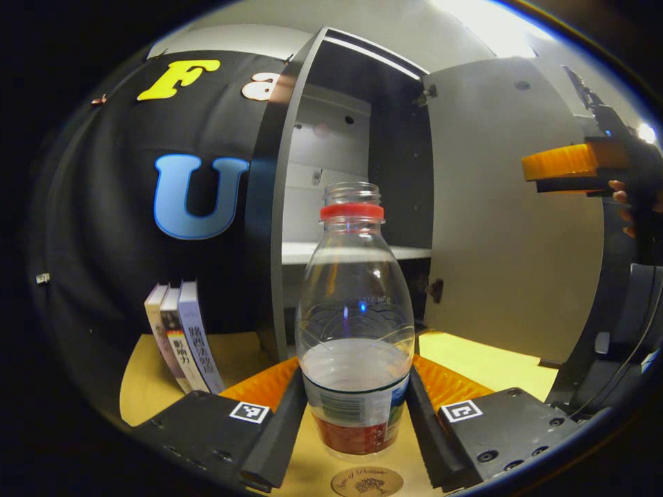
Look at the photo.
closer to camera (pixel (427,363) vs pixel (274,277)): pixel (427,363)
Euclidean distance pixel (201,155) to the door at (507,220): 85 cm
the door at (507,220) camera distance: 31 cm
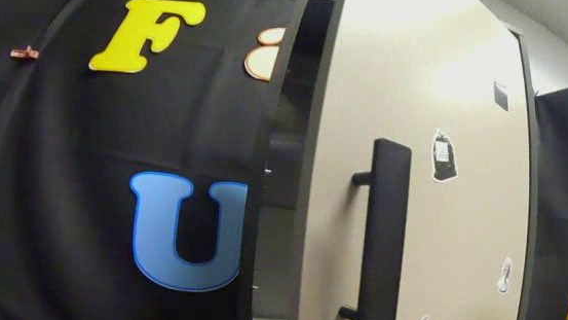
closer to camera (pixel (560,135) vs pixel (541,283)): pixel (541,283)
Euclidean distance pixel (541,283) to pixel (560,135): 66 cm
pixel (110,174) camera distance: 77 cm
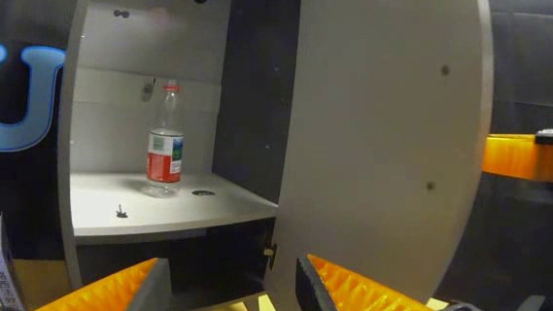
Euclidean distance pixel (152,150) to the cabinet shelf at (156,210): 13 cm
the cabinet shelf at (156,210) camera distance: 46 cm
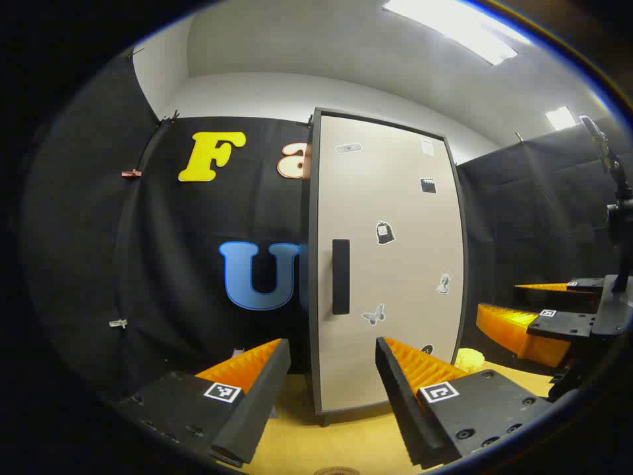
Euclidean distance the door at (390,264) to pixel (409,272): 5 cm
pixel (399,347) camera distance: 12 cm
